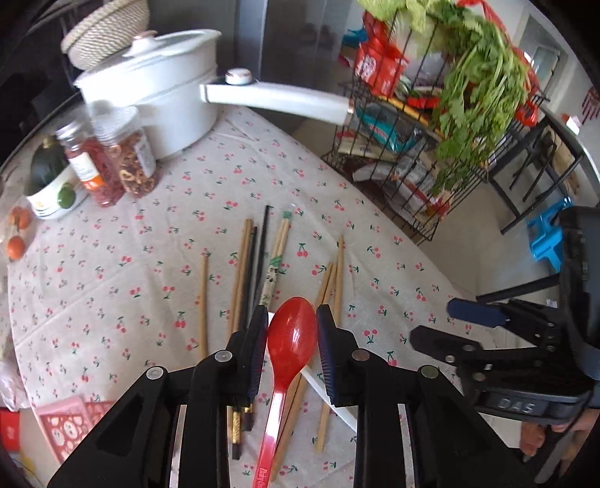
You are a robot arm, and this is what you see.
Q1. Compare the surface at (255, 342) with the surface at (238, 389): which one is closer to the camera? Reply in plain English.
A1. The surface at (238, 389) is nearer the lens.

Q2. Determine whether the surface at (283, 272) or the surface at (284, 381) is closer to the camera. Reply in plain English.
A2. The surface at (284, 381) is closer.

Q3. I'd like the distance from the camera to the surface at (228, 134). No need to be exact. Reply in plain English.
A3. Roughly 35cm.

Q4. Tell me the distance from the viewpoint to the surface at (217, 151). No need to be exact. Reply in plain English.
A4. Close to 32cm.

